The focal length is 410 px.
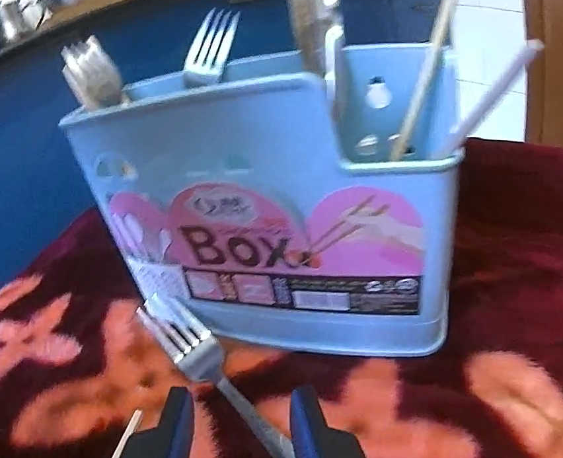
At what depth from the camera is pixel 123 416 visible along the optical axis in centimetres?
18.3

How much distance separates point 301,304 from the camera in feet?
0.652

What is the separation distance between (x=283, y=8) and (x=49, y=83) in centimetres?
51.7

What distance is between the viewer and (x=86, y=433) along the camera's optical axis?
174 millimetres

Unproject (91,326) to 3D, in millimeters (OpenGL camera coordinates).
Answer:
(-131, -65, -253)

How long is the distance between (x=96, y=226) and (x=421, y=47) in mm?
348

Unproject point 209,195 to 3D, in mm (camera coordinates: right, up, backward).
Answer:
(-31, 15, -173)

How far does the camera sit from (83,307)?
27.1 centimetres

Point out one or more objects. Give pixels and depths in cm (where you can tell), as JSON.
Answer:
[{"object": "chopstick", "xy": [126, 435]}, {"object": "metal fork", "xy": [212, 366], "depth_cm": 20.6}, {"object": "light blue utensil box", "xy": [278, 207], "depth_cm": 16.6}]

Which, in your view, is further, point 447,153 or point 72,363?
point 72,363

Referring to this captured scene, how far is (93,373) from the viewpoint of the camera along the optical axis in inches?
8.37

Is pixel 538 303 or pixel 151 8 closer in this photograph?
pixel 538 303

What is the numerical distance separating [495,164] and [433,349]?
0.241m

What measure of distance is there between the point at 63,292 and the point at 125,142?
17.9cm

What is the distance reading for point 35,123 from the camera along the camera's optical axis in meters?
0.548

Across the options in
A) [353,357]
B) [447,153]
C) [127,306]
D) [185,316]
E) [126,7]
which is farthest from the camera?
[126,7]

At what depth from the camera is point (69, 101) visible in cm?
57.8

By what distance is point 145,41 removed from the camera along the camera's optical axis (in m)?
0.632
